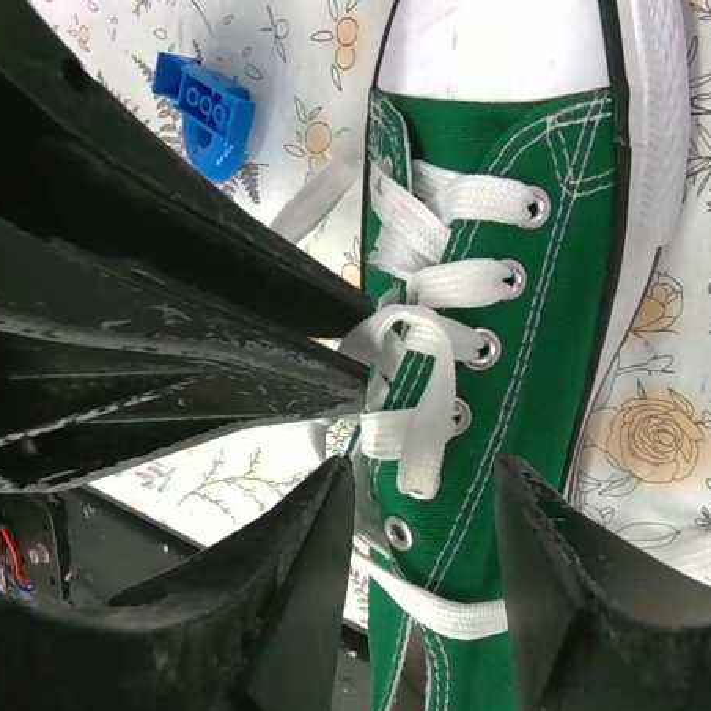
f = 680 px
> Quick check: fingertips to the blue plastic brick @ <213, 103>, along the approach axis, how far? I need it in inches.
6.1 in.
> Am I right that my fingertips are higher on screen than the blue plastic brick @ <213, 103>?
No.
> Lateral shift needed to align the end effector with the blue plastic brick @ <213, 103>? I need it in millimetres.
Left: 77 mm.
